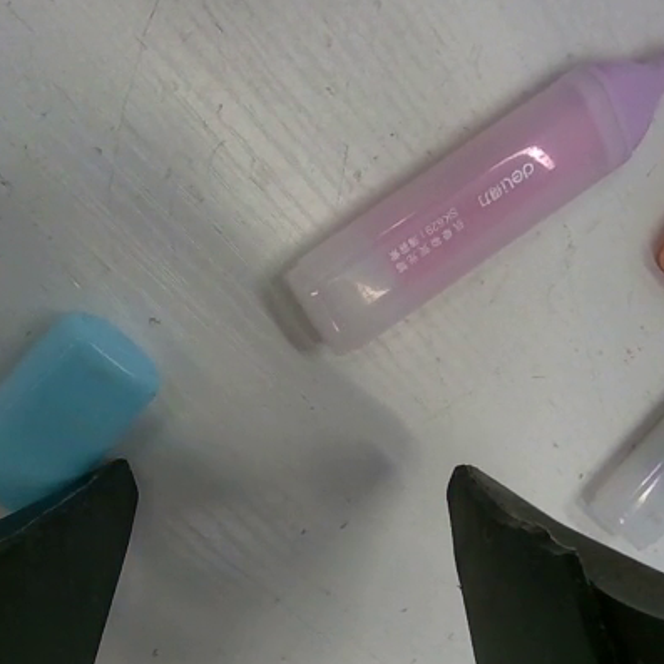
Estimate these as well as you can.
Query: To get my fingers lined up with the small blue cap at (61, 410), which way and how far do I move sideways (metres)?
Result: left 0.044
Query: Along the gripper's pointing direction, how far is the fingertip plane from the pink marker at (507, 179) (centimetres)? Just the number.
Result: 4.0
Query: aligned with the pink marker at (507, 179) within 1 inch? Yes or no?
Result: No
